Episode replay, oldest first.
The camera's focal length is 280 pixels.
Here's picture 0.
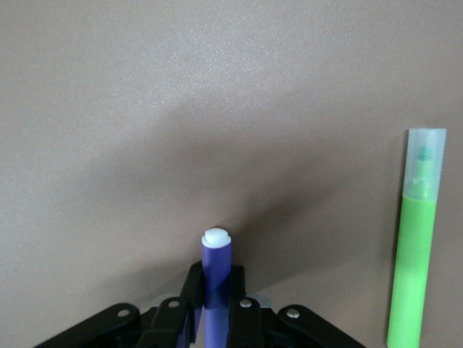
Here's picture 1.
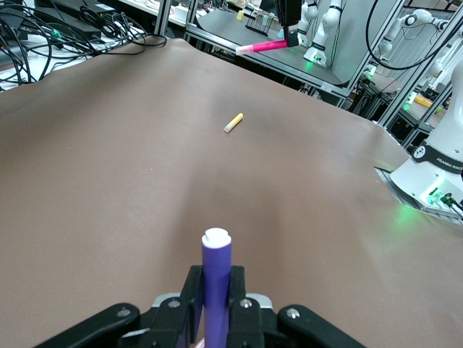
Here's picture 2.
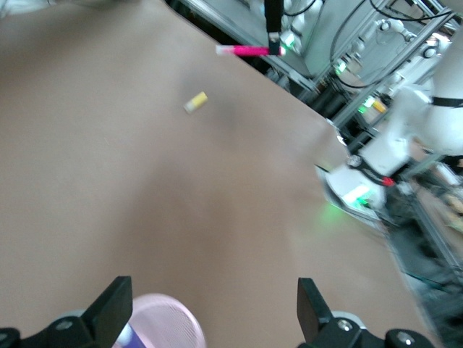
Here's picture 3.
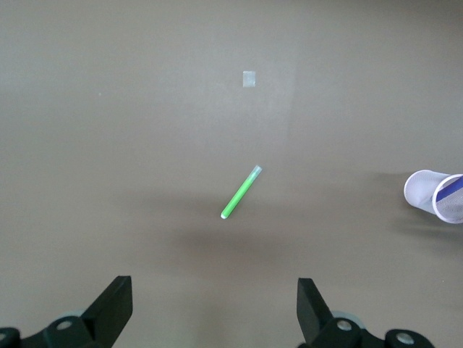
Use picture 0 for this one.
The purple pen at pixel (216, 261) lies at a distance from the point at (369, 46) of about thirteen centimetres.
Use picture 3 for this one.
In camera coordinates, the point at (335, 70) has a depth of fifty-six centimetres.
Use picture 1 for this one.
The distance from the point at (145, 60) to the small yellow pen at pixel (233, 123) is forty-one centimetres.
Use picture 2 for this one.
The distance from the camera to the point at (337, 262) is sixty-nine centimetres.
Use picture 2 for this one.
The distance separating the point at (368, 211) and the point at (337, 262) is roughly forty-one centimetres.
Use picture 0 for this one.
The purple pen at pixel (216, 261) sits fourteen centimetres from the camera.
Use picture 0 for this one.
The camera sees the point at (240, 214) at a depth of fifteen centimetres.
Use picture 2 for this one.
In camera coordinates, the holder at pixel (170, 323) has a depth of thirty centimetres.
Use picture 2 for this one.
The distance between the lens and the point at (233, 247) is fifty-two centimetres.
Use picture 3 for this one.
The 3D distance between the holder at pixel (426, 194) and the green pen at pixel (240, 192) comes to thirty-six centimetres.
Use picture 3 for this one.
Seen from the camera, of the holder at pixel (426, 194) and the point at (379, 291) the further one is the point at (379, 291).
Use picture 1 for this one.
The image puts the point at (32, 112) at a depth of forty-eight centimetres.
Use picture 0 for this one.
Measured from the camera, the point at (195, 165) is fifteen centimetres away.
